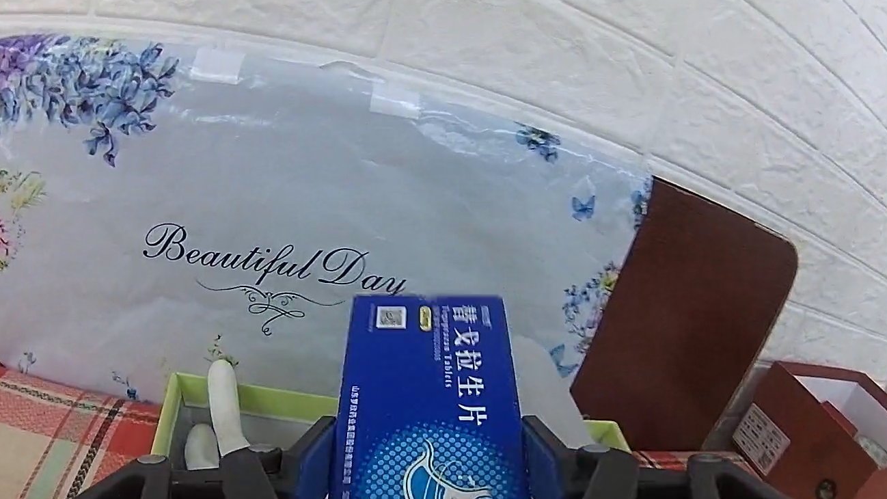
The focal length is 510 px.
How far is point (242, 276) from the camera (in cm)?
30.8
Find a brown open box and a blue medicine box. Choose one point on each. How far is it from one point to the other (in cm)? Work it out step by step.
Brown open box: pixel (838, 448), depth ≈ 35.2 cm
Blue medicine box: pixel (434, 428), depth ≈ 13.4 cm
Offset in the image plane ≈ 40.1 cm
Depth offset = 35.2 − 13.4 = 21.8 cm
Total distance = √(offset in the image plane² + depth offset²) = √(40.1² + 21.8²) = 45.6 cm
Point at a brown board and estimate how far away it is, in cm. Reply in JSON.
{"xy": [703, 319], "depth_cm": 39.1}
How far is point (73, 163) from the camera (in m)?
0.249
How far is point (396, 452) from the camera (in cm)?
13.0
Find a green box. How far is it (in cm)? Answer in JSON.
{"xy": [260, 394], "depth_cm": 25.9}
